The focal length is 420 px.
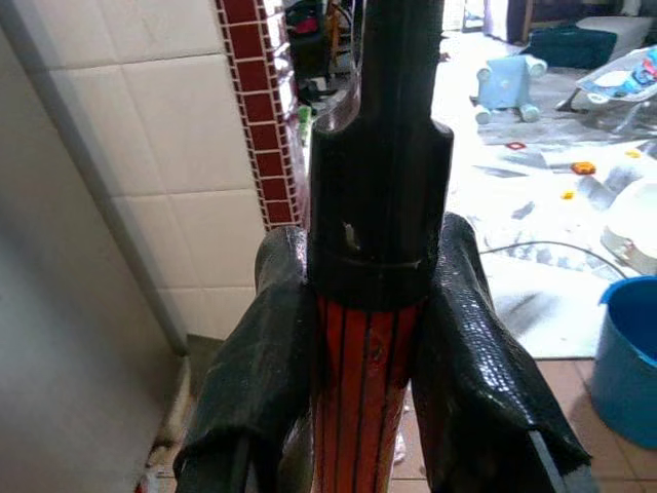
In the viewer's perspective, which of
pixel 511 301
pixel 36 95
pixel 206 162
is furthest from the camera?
pixel 511 301

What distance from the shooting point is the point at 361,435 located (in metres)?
0.091

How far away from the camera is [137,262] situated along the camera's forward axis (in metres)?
0.894

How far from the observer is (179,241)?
2.844 feet

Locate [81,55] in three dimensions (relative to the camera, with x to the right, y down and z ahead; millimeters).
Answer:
(-389, -295, 652)

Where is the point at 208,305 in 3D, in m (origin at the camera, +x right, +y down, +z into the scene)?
(-0.281, 0.139, 0.965)

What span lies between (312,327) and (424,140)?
0.034m

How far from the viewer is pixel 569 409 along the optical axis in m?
0.890

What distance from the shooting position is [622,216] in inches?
49.33

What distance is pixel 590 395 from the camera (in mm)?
901

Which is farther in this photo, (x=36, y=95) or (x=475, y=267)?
(x=36, y=95)

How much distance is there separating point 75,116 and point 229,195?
0.287m

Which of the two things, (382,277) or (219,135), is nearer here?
(382,277)

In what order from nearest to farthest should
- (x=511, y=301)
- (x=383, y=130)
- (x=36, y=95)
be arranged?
1. (x=383, y=130)
2. (x=36, y=95)
3. (x=511, y=301)

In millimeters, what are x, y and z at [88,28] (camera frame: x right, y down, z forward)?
(-363, -325, 627)

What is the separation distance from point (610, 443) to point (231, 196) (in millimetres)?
890

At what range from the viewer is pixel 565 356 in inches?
38.75

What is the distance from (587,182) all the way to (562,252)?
1.625 ft

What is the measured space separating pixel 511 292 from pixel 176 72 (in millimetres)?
1000

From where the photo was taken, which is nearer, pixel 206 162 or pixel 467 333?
pixel 467 333

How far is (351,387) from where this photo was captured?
3.22 inches

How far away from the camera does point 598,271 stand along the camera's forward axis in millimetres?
1203

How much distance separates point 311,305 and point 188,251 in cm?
85.8
